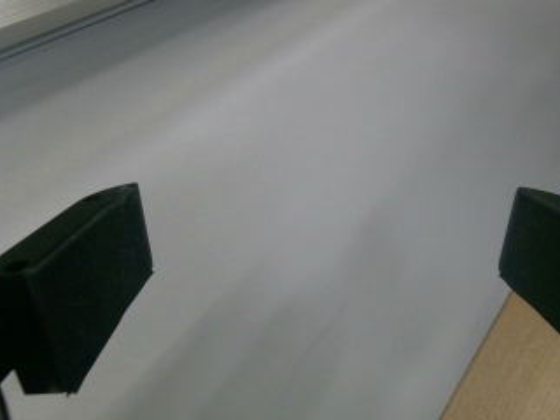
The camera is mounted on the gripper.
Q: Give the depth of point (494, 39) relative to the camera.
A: The depth is 24.5 cm.
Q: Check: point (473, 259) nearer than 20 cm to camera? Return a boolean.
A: true
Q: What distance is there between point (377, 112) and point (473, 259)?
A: 9.0 cm
